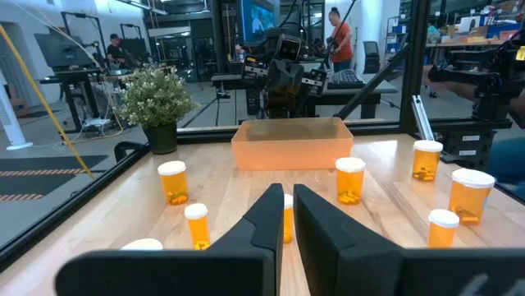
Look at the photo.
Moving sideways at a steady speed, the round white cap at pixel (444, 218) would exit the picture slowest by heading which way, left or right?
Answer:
left
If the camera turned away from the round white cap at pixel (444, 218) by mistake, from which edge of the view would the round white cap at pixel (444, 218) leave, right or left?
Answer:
right
